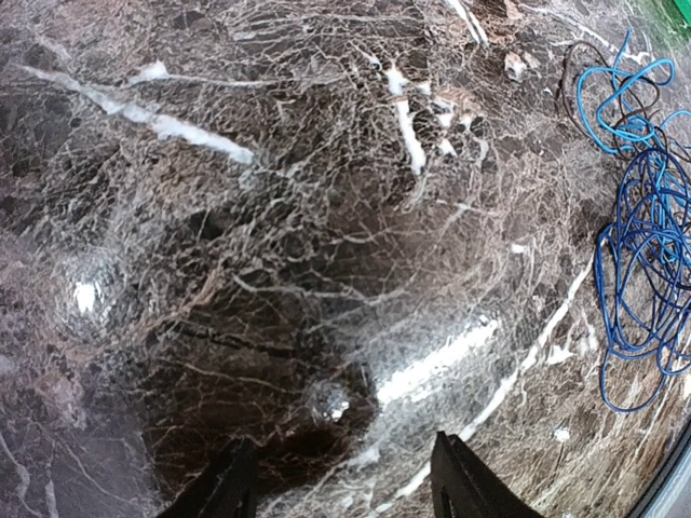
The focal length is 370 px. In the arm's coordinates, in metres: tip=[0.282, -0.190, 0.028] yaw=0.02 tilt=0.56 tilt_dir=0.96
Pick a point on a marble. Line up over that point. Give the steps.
Marble: at (306, 240)
Spot straight below the gripper: (327, 434)
Gap right in the image ≈ -0.006 m
Gap up in the image ≈ 0.060 m
Image right, in the arm's axes = (cos(yaw), sin(yaw)) = (cos(0.02), sin(0.02)) = (1.000, 0.020)
Image up, in the arm's axes = (-sin(yaw), cos(yaw)) = (-0.020, 1.000)
Move = gap right * image right + gap up * image up = -0.006 * (1.000, 0.020) + 0.060 * (-0.020, 1.000) = (-0.007, 0.060) m
Goal = tip + move = (0.282, -0.190) + (-0.007, 0.060) = (0.275, -0.130) m
Distance to move = sqrt((-0.007)^2 + 0.060^2) = 0.060 m
Lined up before moving (within 0.02 m)? 0.060 >= 0.02, so no
